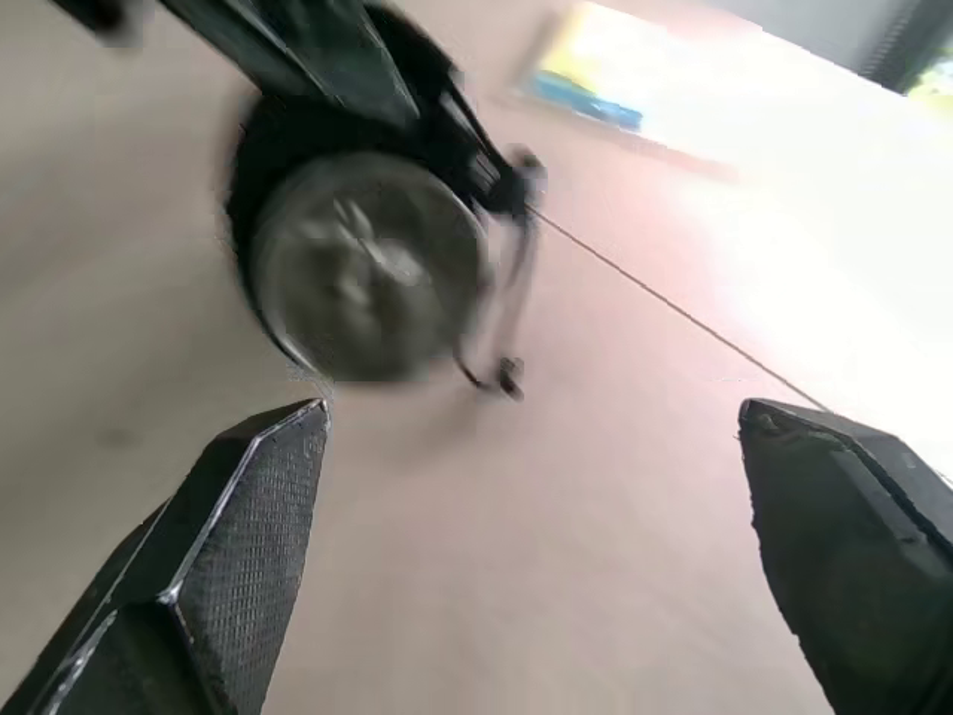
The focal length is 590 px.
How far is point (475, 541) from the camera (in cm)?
18.0
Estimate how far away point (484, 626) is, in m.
0.165
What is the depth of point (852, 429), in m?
0.077
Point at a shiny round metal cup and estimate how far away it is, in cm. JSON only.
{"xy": [367, 268], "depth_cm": 12.7}
